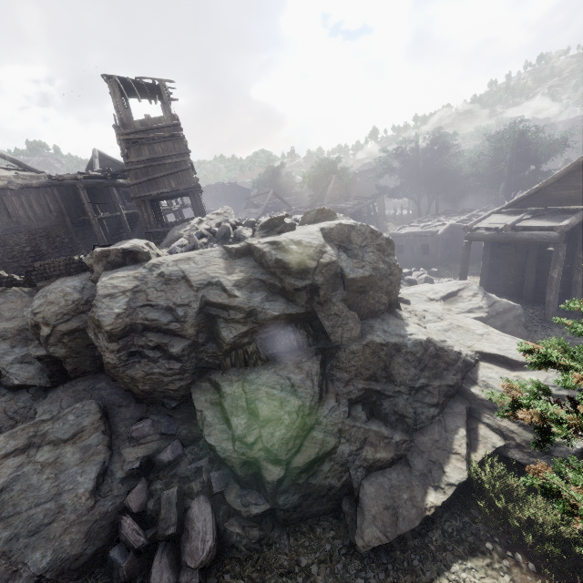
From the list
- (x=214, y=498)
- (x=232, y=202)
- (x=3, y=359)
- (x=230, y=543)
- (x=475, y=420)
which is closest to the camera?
(x=230, y=543)

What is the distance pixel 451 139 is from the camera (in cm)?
3653

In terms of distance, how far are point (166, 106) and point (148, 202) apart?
5369 millimetres

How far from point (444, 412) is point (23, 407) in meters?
14.0

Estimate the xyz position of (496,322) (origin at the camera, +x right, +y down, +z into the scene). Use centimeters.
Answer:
(981, 146, 1392)

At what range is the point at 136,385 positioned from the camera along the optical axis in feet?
28.7

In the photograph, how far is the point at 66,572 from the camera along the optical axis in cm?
663

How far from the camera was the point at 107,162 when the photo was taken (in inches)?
1087

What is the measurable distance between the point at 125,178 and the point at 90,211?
506cm

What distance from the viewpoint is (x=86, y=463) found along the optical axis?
780 cm

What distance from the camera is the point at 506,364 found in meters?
9.59

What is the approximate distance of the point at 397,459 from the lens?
770cm

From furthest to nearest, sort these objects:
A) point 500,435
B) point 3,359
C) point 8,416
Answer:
point 3,359, point 8,416, point 500,435

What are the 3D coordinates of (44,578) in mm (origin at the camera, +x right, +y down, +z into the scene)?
(-5422, 6301, 6391)

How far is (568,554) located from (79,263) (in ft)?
57.3

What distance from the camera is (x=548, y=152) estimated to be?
95.3 feet

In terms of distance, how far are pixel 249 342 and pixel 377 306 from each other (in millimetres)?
4828

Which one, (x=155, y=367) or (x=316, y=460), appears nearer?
(x=316, y=460)

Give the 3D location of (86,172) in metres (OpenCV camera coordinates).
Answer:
(-13.99, -8.13, 19.94)

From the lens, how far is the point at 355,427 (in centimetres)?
788

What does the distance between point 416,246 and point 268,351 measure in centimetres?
2112

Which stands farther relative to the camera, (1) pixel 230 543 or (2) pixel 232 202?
(2) pixel 232 202

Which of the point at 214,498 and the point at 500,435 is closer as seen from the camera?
the point at 214,498
